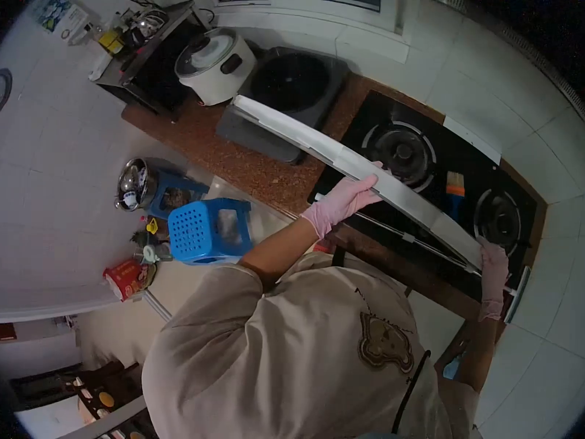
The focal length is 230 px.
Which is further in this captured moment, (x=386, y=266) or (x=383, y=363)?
(x=386, y=266)

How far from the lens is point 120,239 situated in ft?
4.208

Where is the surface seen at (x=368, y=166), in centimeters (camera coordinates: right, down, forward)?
(16.9, -11.8, 47.6)

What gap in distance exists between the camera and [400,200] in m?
0.449

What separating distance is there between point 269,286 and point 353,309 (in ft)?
0.661

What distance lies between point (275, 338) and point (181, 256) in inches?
41.41

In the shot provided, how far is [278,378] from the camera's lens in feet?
0.499

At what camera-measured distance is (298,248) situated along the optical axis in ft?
1.426

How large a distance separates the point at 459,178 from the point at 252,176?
628 mm

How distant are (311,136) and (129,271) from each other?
153.5 centimetres

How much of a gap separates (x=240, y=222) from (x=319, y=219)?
942 millimetres

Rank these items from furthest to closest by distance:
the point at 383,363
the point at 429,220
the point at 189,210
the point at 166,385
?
1. the point at 189,210
2. the point at 429,220
3. the point at 383,363
4. the point at 166,385

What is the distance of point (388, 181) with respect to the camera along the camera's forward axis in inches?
18.24

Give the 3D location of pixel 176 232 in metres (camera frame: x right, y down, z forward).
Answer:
(-0.606, 0.067, 1.064)

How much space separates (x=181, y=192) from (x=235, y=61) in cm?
116.7

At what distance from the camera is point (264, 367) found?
161 mm

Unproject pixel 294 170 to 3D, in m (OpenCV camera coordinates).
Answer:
(0.004, -0.143, 0.642)

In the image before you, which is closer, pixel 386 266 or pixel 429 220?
pixel 429 220

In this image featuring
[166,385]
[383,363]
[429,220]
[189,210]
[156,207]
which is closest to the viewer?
[166,385]

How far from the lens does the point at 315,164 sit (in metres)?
0.627

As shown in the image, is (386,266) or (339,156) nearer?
(339,156)

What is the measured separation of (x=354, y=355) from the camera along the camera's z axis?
0.195 m

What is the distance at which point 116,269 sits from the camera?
1217 millimetres
